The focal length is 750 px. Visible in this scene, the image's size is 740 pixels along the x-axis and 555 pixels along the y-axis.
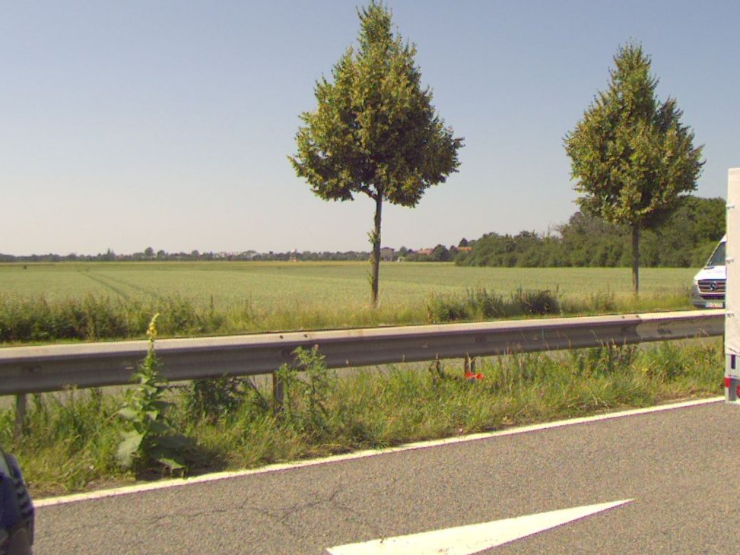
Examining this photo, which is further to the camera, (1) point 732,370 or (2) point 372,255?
(2) point 372,255

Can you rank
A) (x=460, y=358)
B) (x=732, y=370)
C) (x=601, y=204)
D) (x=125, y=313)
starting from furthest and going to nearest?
(x=601, y=204) → (x=125, y=313) → (x=460, y=358) → (x=732, y=370)

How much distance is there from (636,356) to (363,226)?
1548 centimetres

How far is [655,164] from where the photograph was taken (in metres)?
27.4

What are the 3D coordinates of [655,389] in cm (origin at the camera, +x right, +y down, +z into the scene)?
(286, 107, 755)

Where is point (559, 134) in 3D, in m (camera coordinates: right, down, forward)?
(7.79, -5.64, 30.52)

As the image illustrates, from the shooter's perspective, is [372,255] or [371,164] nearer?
[371,164]

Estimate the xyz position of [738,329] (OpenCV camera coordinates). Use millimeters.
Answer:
(2810, 375, 5712)

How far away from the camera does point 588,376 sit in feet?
23.9

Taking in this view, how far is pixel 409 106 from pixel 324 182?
3.53 m

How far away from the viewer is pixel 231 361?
5987mm

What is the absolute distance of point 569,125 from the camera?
31.0m

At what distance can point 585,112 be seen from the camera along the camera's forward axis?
2983cm

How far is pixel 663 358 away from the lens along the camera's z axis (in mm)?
9109

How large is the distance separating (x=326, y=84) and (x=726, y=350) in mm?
19316

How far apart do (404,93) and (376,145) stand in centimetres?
178

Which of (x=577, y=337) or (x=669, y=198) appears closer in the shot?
(x=577, y=337)

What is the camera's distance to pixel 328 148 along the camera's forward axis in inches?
898

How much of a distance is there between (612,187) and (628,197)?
1.54m

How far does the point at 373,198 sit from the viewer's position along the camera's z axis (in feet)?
78.7

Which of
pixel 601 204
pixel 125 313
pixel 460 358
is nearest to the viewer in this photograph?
pixel 460 358

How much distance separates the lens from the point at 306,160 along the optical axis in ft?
74.3

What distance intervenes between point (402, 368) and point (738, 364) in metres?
3.07
